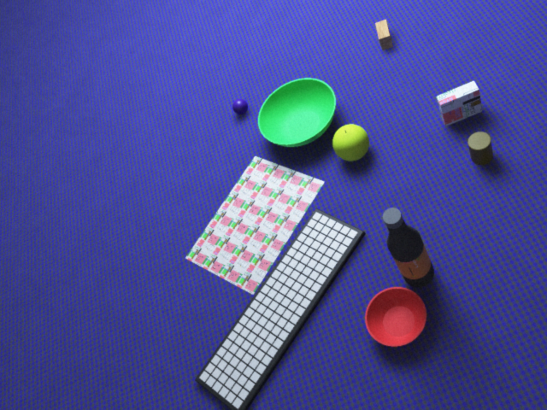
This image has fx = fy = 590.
* **the bowl at pixel (396, 316) depth value:** 1.10 meters.
* **viewer distance to the box at pixel (460, 103):** 1.22 meters.
* **straight-line distance the block at pixel (384, 34) to the box at pixel (460, 103):** 0.31 meters.
* **closer: point (38, 365) or point (201, 371):** Point (201, 371).
